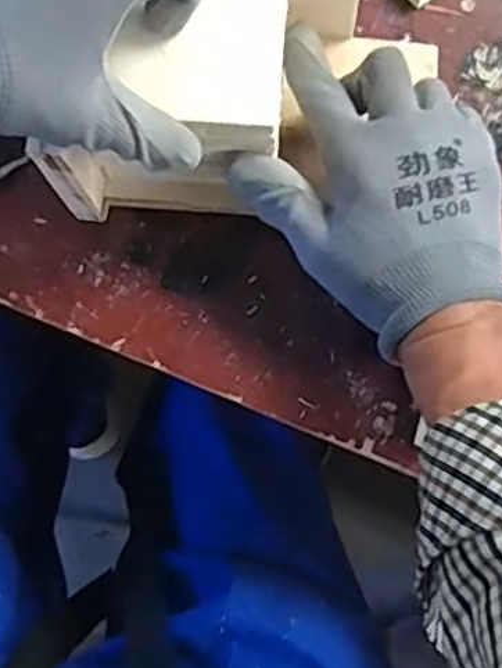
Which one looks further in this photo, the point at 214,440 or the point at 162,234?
the point at 214,440

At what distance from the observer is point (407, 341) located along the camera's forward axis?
1.201ft

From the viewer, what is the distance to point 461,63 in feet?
1.44

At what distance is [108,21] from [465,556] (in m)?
0.25

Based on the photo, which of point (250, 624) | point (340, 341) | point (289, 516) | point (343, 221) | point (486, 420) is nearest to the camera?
point (486, 420)

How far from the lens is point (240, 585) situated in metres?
0.49

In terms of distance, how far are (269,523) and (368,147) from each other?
0.28 meters

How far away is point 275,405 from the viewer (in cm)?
41.6

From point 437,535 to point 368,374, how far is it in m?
0.13

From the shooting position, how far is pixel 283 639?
47.7 centimetres

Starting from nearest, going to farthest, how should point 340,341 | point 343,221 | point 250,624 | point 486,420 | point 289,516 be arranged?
point 486,420
point 343,221
point 340,341
point 250,624
point 289,516

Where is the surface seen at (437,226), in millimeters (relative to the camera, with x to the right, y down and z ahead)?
(88, -51, 364)

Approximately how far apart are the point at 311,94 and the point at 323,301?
0.356 feet

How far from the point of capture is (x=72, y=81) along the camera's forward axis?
0.31m

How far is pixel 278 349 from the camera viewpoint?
1.381 feet

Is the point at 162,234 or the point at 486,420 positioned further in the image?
the point at 162,234

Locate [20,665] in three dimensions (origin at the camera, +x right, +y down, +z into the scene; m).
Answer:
(-0.149, 0.216, 0.534)

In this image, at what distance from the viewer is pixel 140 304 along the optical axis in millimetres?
427

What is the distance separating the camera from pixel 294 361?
420 mm

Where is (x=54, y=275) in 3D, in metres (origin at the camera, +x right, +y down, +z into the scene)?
(-0.105, -0.032, 0.433)

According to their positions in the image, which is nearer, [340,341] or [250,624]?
[340,341]

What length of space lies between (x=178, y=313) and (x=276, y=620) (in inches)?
7.87

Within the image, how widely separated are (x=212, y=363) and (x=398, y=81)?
17.2cm
